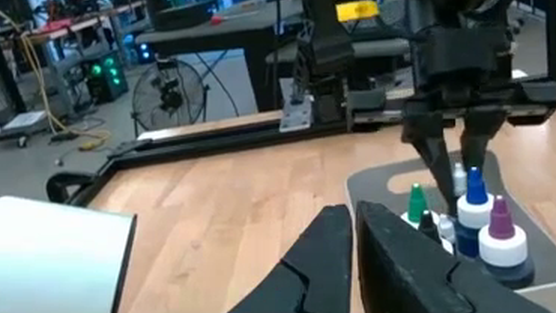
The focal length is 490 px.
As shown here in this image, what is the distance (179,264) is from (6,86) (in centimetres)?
432.9

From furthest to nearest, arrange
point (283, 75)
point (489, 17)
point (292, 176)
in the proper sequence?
point (283, 75)
point (292, 176)
point (489, 17)

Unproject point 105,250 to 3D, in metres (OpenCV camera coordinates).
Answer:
(-0.115, 0.063, 0.337)

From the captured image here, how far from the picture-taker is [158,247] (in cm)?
57.2

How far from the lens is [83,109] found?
4.628 m

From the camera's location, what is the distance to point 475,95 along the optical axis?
0.412 metres

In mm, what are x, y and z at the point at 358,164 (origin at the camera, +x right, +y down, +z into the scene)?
(110, 11, 660)

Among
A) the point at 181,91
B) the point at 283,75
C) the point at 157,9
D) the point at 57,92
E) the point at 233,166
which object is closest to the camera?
the point at 233,166

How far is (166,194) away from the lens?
702mm

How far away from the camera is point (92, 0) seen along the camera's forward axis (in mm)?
4818

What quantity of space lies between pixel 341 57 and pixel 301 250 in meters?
0.676

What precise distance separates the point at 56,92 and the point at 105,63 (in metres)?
0.534

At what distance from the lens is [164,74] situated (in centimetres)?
350.9

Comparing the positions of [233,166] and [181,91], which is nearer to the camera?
[233,166]

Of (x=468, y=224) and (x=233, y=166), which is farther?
(x=233, y=166)

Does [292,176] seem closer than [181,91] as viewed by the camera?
Yes

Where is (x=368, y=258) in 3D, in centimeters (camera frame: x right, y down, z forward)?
(1.7, 1.9, 9.3)

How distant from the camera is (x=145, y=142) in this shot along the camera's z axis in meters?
0.892

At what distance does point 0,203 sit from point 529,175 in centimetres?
51.8

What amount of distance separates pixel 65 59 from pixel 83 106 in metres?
0.460

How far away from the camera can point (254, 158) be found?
0.750 meters

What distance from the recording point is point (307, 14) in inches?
27.71

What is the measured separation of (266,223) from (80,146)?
3.492 m
